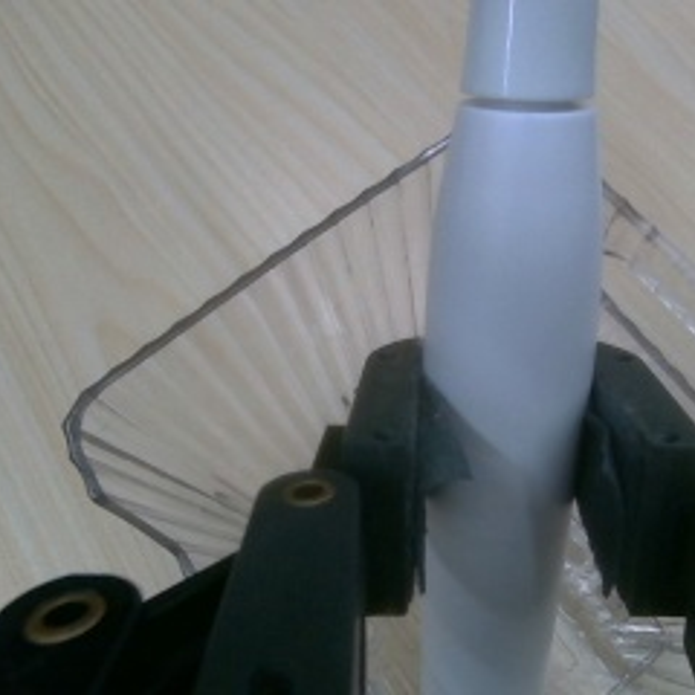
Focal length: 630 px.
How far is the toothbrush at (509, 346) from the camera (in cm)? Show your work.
Actual span ~ 2.3 cm
Endpoints: (424, 340), (591, 353)
Span in pixels = sqrt((591 - 424)**2 + (353 - 340)**2) = 168 px
Distance = focal length * actual span / span in pixels = 630 * 2.3 / 168 = 8.6 cm
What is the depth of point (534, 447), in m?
0.09
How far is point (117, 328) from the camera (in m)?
0.22
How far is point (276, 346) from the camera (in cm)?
21.5
